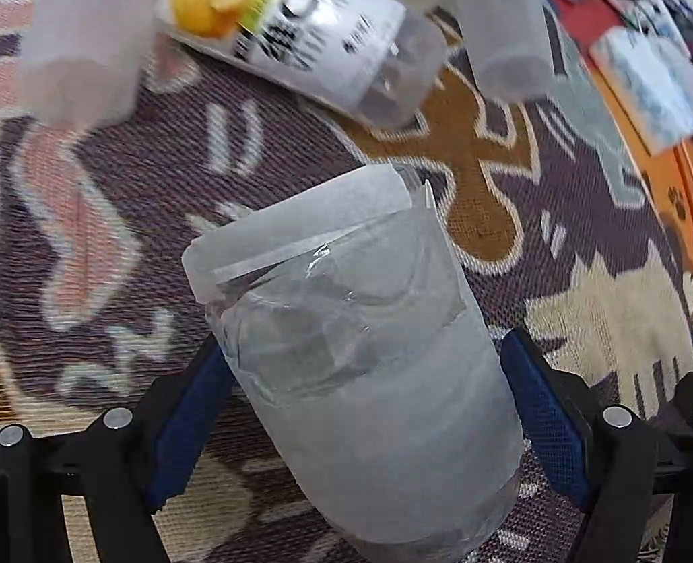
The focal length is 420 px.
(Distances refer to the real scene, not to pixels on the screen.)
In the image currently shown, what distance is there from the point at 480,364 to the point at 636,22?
68.2 centimetres

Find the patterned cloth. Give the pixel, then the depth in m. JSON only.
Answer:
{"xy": [30, 213], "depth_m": 0.136}

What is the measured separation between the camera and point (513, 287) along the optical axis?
211mm

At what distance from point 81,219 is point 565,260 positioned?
259 mm

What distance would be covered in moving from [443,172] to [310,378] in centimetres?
15.7

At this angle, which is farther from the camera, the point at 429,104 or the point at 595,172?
the point at 595,172

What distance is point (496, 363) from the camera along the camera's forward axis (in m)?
0.115

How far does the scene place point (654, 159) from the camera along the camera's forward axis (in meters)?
0.344

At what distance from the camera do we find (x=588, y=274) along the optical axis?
0.236 m

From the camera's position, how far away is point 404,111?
17.8 centimetres

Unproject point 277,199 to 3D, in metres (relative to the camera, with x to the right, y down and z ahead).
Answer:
(-0.031, -0.036, 0.177)

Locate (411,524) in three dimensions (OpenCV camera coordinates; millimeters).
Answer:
(17, 68, 100)

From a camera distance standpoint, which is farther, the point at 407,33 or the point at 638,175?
the point at 638,175

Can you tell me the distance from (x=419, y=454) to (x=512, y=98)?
0.790ft

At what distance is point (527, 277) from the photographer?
0.217m

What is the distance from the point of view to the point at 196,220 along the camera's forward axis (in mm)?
162

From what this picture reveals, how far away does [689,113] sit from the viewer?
0.292 m

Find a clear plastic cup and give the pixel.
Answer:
[367, 374]

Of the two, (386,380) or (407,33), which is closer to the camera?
(386,380)
